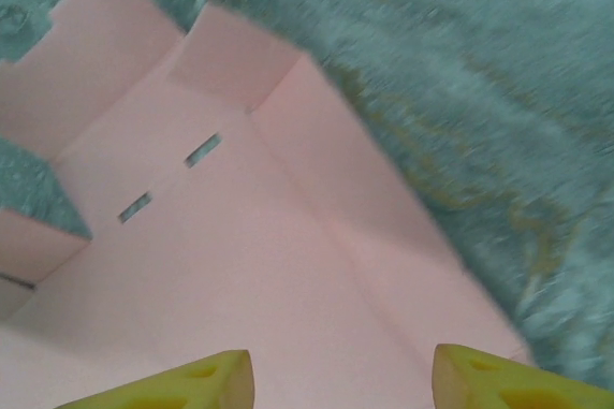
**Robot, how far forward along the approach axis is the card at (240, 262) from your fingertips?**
About 9.2 cm.

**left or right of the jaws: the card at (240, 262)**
Left.

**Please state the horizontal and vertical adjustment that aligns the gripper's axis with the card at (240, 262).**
Left 4.5 cm, down 3.1 cm.

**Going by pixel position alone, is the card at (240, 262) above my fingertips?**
Yes.

